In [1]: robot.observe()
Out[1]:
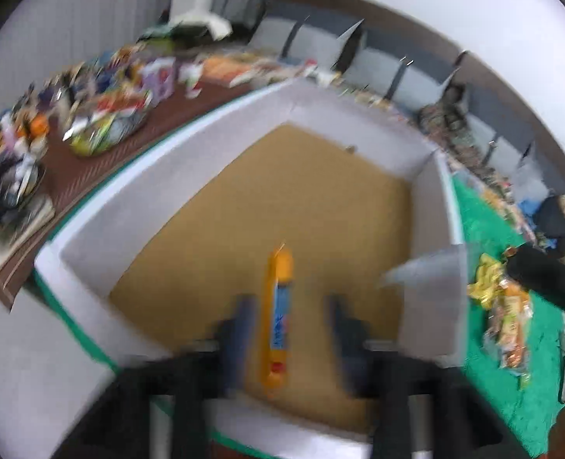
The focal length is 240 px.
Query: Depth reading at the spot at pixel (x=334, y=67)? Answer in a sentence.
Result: The camera is 107.8 cm from the spot at pixel (x=334, y=67).
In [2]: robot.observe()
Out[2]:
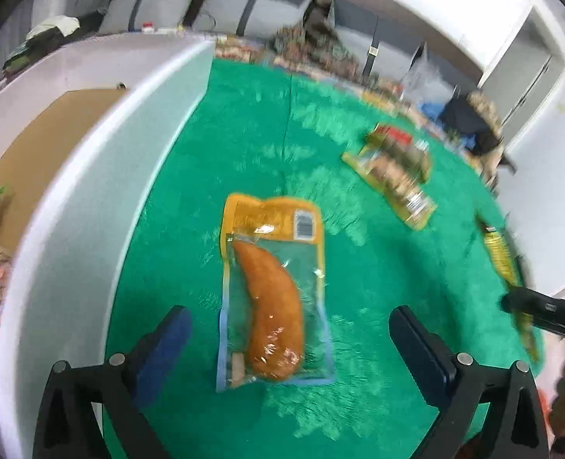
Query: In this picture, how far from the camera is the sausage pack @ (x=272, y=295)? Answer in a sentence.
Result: I'd estimate 16.4 cm.
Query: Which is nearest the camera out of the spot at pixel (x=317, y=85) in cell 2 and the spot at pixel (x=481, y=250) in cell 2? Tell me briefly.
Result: Closer: the spot at pixel (x=481, y=250) in cell 2
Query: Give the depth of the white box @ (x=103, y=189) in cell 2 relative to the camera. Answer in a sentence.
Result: I'd estimate 11.1 cm.
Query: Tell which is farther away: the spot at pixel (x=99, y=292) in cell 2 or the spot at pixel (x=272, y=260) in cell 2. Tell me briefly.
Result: Probably the spot at pixel (x=272, y=260) in cell 2.
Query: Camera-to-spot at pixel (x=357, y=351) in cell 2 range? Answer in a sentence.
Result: Its depth is about 17.2 cm.
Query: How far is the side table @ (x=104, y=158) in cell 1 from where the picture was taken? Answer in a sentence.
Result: That's 40.1 cm.
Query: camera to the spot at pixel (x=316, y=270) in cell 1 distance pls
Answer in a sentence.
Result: I'd say 26.6 cm.
